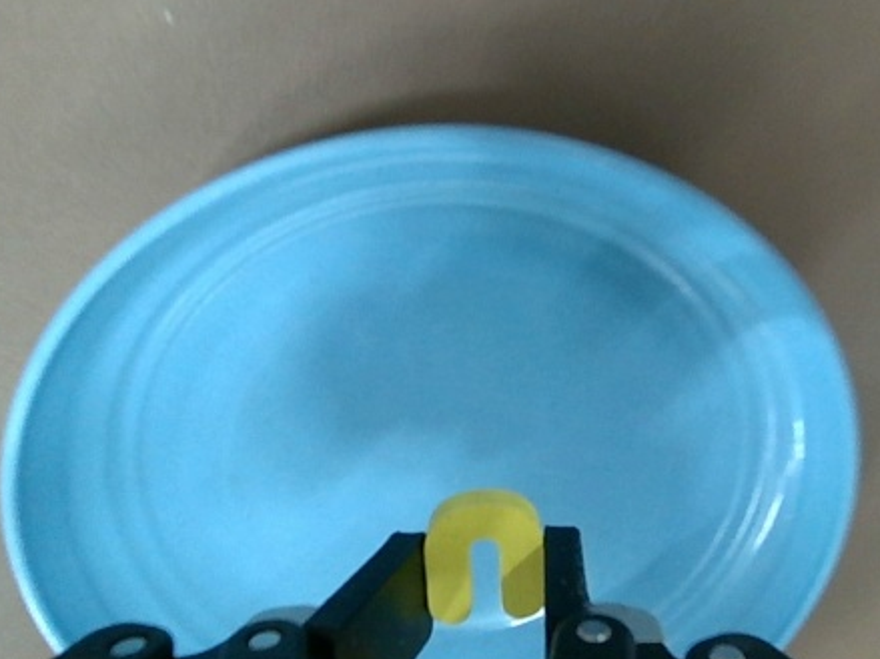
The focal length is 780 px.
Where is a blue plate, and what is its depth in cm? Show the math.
Pixel: (421, 331)
Edge pixels: (21, 387), (851, 390)
Apparent size = sqrt((851 - 21)^2 + (390 - 387)^2) = 830 px
Real size: about 17.8 cm
Depth = focal length * real size / apparent size = 780 * 17.8 / 830 = 16.7 cm
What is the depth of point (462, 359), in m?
0.185
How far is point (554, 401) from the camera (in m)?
0.192
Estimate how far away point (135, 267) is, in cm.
15.1
